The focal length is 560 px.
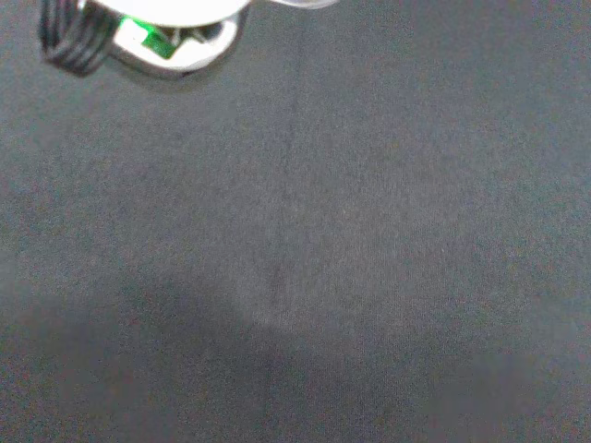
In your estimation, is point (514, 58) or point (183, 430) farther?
point (514, 58)

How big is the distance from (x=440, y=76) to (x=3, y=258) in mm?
212

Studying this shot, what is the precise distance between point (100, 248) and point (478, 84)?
19.9 cm

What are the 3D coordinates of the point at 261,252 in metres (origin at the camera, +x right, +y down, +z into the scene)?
(-0.014, 0.011, 0.215)

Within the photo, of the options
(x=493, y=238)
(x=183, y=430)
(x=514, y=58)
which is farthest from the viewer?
(x=514, y=58)

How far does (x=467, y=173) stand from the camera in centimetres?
25.7

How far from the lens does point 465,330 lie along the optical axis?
218 millimetres

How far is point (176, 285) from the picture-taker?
0.201m

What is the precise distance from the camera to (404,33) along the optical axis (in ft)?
0.963

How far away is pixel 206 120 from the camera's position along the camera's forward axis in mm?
239

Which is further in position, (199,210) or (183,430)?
(199,210)

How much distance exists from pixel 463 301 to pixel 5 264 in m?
0.168

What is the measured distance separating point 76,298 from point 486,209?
0.170m

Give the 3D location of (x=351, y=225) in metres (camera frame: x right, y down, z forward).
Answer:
(0.022, 0.001, 0.229)

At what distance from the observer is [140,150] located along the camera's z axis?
0.736 ft

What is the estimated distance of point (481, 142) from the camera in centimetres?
26.8

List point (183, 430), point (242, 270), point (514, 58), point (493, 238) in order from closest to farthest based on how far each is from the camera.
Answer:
point (183, 430) < point (242, 270) < point (493, 238) < point (514, 58)

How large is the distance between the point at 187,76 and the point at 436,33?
13.6 cm

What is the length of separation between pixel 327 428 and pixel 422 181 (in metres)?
0.115

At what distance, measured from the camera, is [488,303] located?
0.226 m

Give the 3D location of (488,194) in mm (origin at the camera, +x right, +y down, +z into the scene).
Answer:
(85, -13, 254)

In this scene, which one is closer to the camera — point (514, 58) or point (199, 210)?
point (199, 210)

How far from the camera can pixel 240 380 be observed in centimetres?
19.0
